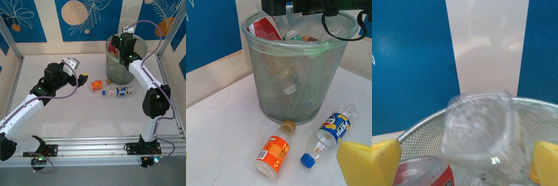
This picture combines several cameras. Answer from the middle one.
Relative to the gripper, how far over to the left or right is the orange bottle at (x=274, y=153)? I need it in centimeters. Right: 3.5 centimeters.
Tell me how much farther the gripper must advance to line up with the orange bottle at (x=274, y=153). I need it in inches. 7.4 inches.
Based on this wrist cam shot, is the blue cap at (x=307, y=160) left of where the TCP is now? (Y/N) N.
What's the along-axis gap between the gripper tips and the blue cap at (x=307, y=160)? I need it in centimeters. 17.9 centimeters.
